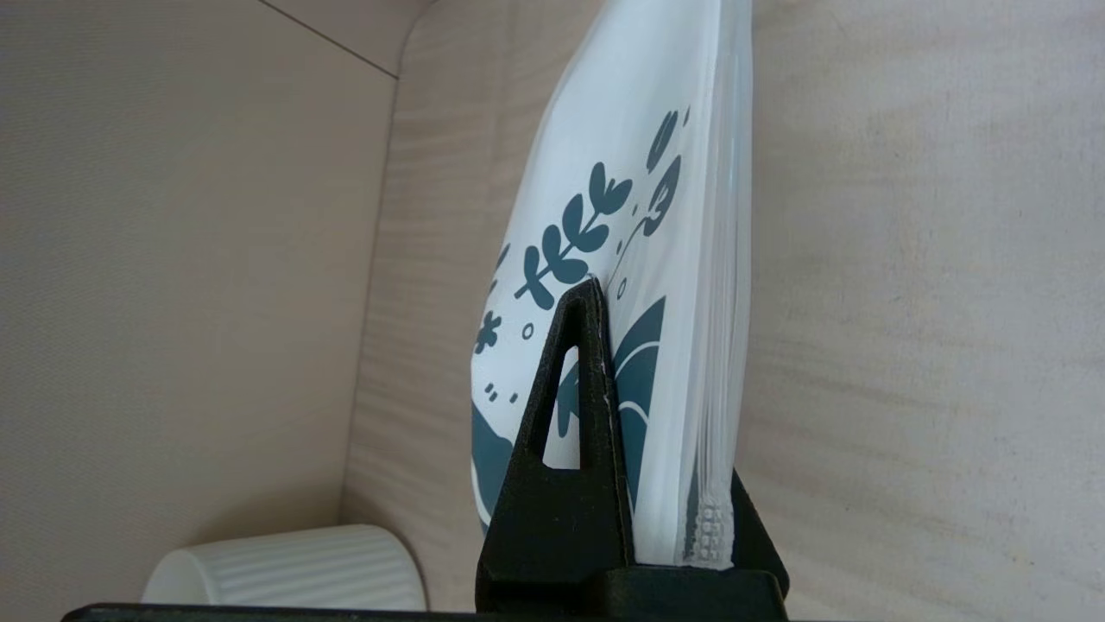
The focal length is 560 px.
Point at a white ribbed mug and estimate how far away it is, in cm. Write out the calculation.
Pixel: (343, 567)
Opposite edges: (162, 561), (416, 569)
Size in the image = √((416 - 162)² + (569 - 561)²) = 254 px
Physical size ≈ 11.0 cm
Depth = focal length × physical size / size in the image = 560 × 11.0 / 254 = 24.3 cm
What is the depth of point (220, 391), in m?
0.29
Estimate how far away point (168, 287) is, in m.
0.27
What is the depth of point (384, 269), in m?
0.35
